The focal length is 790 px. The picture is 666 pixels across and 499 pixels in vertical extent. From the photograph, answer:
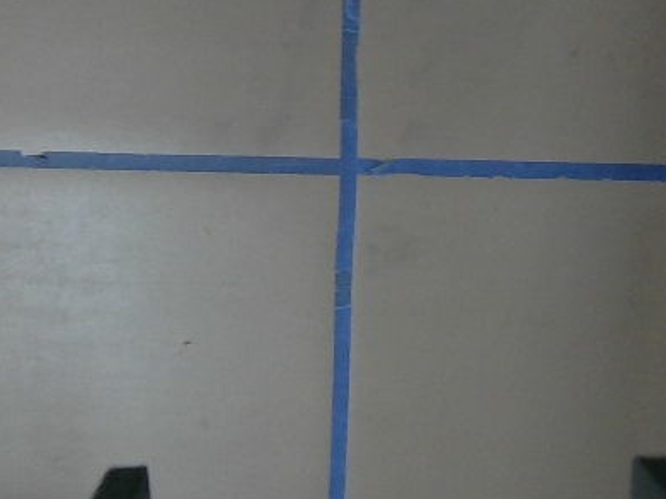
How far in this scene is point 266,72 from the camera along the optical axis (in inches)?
17.49

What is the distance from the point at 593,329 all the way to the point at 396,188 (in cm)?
14.4

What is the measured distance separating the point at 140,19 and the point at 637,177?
11.69 inches

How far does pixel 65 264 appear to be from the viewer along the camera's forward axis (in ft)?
1.56

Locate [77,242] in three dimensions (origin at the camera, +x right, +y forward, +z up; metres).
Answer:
(-0.152, 0.471, 0.004)

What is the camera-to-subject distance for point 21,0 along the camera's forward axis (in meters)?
0.44

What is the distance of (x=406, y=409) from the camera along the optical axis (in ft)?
1.60

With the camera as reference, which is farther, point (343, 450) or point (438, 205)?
point (343, 450)

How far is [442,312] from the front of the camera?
474mm

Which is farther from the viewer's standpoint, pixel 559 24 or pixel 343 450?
pixel 343 450

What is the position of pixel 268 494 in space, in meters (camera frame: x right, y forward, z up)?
(-0.040, 0.505, -0.152)

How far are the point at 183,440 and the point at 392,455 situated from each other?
5.09 inches

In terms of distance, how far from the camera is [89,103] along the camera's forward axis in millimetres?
451

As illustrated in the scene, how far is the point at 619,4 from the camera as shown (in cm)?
43.0

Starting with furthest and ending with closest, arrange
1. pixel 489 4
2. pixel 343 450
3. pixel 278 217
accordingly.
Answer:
pixel 343 450
pixel 278 217
pixel 489 4

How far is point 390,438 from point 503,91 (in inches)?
8.63

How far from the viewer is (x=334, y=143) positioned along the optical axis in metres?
0.45

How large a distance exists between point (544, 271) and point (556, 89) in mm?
106

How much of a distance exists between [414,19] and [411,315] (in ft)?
0.56

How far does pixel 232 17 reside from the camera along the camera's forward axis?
0.44 metres

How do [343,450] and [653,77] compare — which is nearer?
[653,77]

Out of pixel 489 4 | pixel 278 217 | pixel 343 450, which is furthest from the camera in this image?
pixel 343 450

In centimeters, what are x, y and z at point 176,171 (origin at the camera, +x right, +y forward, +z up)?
(-9.1, 45.9, 4.6)
